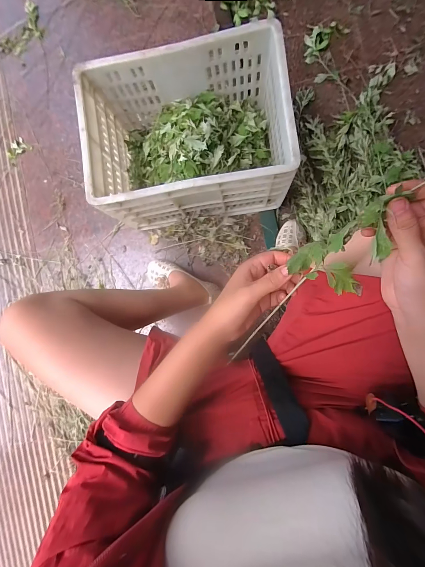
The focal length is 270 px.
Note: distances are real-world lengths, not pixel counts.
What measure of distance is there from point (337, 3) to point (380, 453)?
47.10 inches

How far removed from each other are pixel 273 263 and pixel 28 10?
51.26 inches

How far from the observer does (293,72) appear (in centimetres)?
83.4

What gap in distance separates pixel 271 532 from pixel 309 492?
0.039 meters

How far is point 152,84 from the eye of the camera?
0.667 metres

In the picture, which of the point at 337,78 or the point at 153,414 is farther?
the point at 337,78

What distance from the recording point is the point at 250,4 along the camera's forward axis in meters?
0.861

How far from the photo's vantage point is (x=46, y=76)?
3.054 ft

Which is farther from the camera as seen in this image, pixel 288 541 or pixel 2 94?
pixel 2 94

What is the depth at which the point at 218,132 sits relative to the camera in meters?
0.653

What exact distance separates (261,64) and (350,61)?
0.382 metres

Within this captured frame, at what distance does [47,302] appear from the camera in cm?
47.8

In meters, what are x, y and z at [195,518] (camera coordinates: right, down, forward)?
(-0.014, 0.189, 0.219)

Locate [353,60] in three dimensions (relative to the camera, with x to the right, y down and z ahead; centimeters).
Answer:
(42.8, -67.9, 83.0)

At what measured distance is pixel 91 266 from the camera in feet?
2.946

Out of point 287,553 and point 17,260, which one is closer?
point 287,553

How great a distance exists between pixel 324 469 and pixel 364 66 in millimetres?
1090

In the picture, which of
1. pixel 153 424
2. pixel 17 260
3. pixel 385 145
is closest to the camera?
pixel 153 424

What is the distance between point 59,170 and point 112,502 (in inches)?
39.35

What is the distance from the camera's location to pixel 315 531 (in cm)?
18.6

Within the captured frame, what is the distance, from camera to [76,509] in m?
0.246

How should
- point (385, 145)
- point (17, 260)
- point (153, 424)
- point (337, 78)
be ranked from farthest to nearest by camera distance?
point (17, 260), point (337, 78), point (385, 145), point (153, 424)

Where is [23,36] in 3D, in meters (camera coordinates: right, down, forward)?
(-0.659, -0.862, 0.950)
